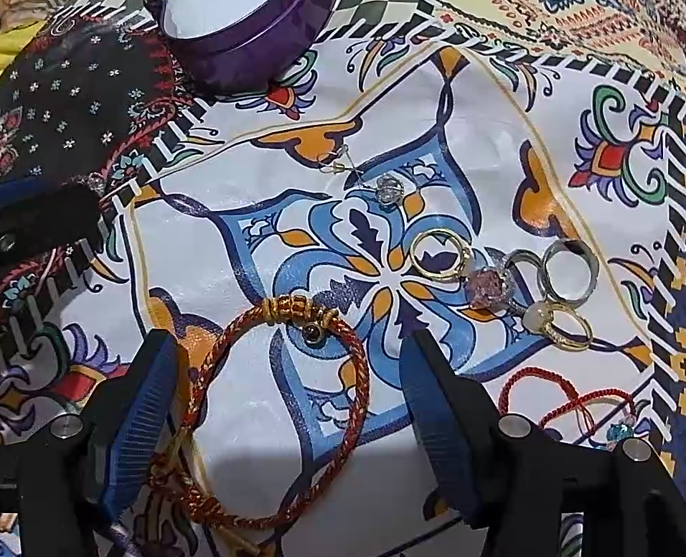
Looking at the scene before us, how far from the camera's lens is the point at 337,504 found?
0.102 metres

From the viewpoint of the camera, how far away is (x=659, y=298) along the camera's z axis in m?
0.130

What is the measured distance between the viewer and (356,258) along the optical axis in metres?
0.134

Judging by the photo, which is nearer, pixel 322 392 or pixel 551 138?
pixel 322 392

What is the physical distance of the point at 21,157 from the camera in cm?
16.4

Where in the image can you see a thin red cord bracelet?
(565, 402)

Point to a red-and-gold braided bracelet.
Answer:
(285,402)

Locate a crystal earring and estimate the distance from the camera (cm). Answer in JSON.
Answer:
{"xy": [385, 186], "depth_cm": 14.8}

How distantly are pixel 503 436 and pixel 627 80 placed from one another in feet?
0.468

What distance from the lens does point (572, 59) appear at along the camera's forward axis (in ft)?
0.463

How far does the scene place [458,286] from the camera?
134 mm

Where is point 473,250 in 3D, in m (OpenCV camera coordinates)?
(0.042, -0.008, 0.140)

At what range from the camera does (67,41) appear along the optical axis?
0.191 meters

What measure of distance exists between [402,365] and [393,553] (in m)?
0.050

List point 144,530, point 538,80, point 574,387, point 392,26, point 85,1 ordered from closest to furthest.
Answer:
point 144,530 < point 574,387 < point 538,80 < point 392,26 < point 85,1

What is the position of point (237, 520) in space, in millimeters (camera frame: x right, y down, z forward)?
(-25, 63, 100)

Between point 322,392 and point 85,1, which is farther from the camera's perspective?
point 85,1

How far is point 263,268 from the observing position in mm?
130

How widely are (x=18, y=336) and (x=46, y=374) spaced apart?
0.018m

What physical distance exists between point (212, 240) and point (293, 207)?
2.8 centimetres
